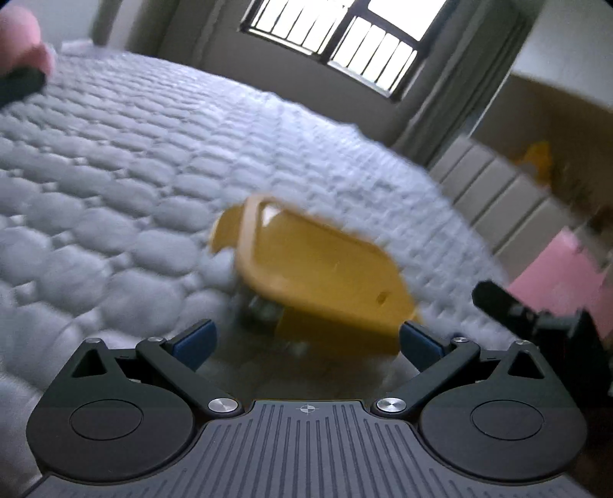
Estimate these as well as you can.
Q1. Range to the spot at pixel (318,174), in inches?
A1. Maybe 24.1 inches.

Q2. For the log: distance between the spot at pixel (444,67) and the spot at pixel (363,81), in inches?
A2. roughly 25.9 inches

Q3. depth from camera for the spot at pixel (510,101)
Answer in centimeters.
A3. Somewhere near 113.4 centimeters.

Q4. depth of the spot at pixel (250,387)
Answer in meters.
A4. I'd estimate 0.199 meters.

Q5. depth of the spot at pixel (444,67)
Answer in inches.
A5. 65.0 inches from the camera.

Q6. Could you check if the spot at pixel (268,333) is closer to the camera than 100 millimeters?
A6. No.

